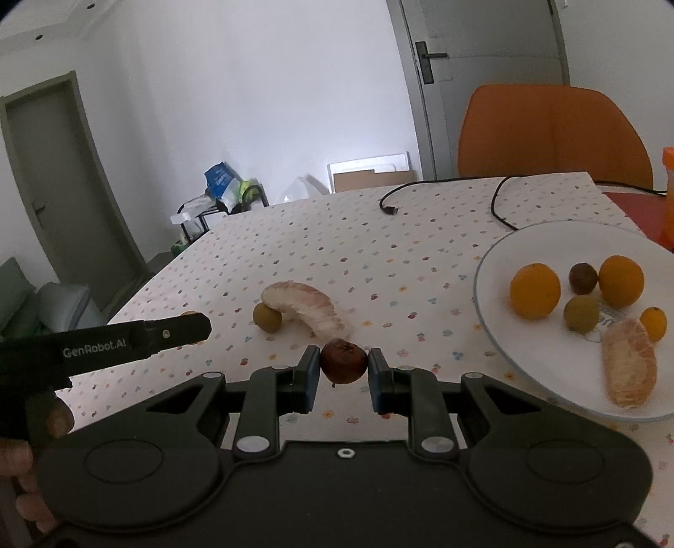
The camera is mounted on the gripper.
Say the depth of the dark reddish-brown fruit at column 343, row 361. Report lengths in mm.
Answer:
Approx. 123 millimeters.
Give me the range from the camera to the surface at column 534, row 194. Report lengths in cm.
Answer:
Approx. 37.3 centimeters.
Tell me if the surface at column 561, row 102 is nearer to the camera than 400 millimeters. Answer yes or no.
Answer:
No.
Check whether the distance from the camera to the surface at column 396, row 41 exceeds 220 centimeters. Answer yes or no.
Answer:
No.
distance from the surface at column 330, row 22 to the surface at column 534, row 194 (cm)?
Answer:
Approx. 154.3 centimeters.
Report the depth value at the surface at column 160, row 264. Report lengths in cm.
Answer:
Approx. 234.9 centimeters.
